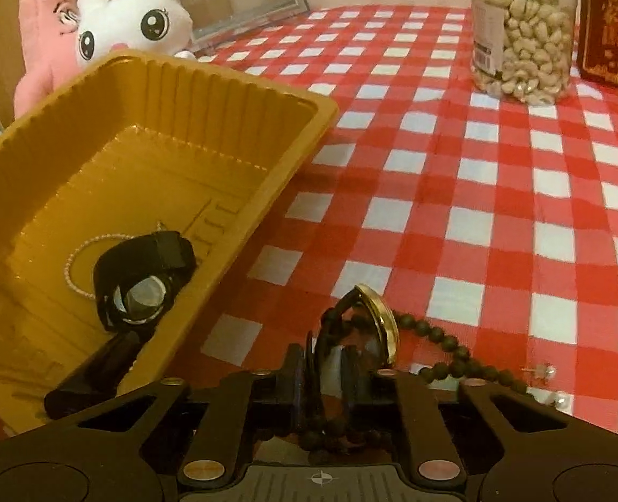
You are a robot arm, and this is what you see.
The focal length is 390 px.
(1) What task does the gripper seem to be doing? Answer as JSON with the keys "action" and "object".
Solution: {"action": "picking up", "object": "dark beaded strand"}
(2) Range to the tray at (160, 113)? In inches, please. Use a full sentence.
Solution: The distance between the lens and the tray at (160, 113) is 12.5 inches.
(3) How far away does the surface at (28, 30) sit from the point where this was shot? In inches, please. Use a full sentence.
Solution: The surface at (28, 30) sits 13.2 inches from the camera.
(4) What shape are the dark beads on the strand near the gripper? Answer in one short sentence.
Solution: The beads are round.
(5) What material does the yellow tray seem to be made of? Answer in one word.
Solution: Plastic
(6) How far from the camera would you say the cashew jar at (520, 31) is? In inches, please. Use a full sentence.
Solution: Along the camera's viewing axis, the cashew jar at (520, 31) is 10.6 inches out.
